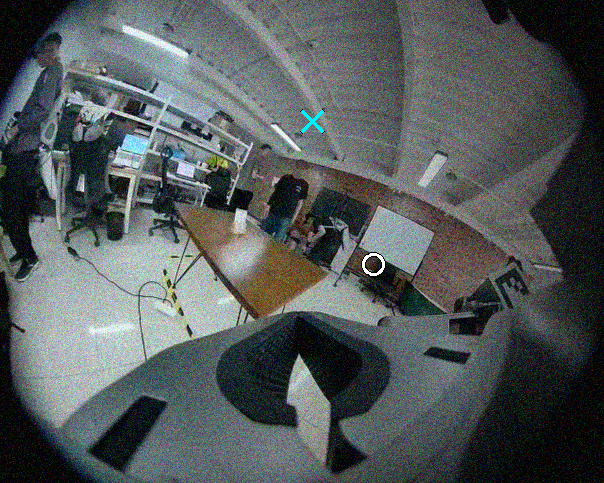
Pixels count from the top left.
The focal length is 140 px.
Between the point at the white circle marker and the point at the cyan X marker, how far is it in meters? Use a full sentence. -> Between the point at the cyan X marker and the point at the white circle marker, the distance is 3.59 m.
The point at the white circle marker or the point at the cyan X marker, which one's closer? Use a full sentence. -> Of the two, the point at the cyan X marker and the point at the white circle marker, the one nearest the camera is the point at the cyan X marker.
